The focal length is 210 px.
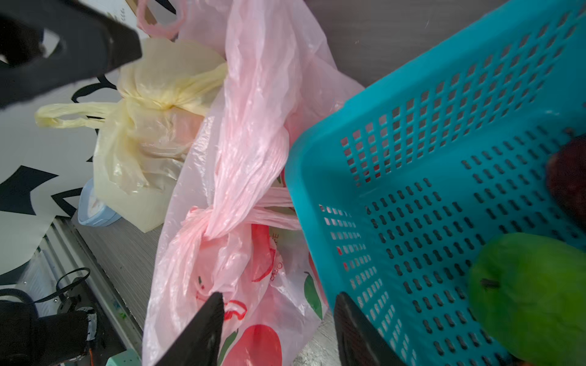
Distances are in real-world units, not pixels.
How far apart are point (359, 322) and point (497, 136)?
0.729ft

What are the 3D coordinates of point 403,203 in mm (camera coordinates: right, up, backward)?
(119, -18, -206)

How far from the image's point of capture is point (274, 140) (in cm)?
12.4

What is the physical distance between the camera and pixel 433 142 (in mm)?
188

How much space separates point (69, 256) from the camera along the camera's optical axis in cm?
42.8

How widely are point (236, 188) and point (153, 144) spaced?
0.633 feet

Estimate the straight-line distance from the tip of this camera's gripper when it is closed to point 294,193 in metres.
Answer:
0.067

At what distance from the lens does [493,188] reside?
0.180 metres

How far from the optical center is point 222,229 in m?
0.140

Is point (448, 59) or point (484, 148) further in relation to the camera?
point (484, 148)

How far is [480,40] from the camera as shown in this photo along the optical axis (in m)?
0.123

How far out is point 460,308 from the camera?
16.9cm

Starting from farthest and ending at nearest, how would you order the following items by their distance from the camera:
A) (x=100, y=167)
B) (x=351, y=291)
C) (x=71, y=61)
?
(x=100, y=167)
(x=351, y=291)
(x=71, y=61)

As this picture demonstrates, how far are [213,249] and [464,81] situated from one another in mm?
213

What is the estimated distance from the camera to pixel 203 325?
72 millimetres

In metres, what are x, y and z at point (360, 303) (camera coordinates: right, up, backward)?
(0.047, -0.070, -0.129)

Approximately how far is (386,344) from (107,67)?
0.144 m

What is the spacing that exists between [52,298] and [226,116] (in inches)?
20.89

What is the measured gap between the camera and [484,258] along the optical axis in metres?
0.150

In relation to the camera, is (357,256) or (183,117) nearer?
(357,256)

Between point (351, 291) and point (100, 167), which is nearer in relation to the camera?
point (351, 291)

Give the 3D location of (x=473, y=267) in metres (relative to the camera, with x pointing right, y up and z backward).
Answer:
(0.144, -0.060, -0.156)

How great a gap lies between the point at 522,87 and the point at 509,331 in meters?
0.167

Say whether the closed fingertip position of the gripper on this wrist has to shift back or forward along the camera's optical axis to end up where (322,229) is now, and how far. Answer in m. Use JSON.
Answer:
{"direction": "forward", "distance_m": 0.038}

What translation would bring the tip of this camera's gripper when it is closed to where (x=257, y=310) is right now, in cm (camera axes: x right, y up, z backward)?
(-2.3, -4.6, -7.3)

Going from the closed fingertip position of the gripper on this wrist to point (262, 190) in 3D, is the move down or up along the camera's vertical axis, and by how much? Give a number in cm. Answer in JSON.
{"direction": "up", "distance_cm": 4.7}

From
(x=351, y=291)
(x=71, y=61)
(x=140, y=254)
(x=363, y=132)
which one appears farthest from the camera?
(x=140, y=254)
